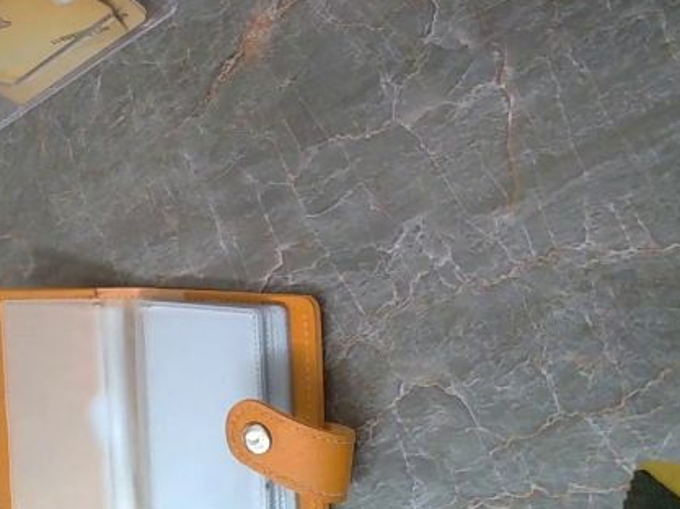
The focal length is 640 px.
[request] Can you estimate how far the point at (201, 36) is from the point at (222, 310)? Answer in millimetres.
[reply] 97
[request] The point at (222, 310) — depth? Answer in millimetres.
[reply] 211
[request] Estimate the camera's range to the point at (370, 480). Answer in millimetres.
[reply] 200
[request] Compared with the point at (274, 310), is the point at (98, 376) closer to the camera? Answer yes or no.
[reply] No.
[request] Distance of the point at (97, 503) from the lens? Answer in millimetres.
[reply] 246
